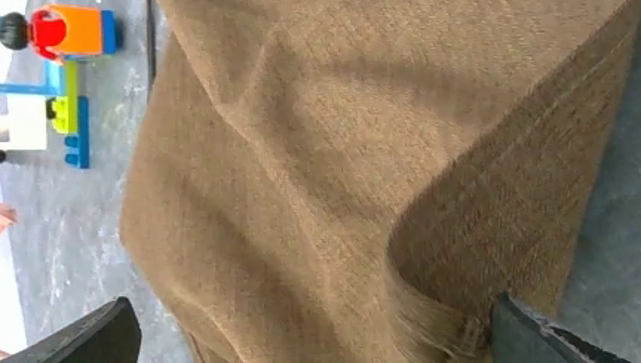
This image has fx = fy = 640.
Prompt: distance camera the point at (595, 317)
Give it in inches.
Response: 7.8 in.

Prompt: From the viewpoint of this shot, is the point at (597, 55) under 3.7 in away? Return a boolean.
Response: False

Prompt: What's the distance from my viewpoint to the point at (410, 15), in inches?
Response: 10.3 in.

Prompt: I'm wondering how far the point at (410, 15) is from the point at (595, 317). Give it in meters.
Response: 0.136 m.

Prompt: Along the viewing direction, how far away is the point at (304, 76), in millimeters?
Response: 292 mm.

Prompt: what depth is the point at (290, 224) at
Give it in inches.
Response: 12.8 in.

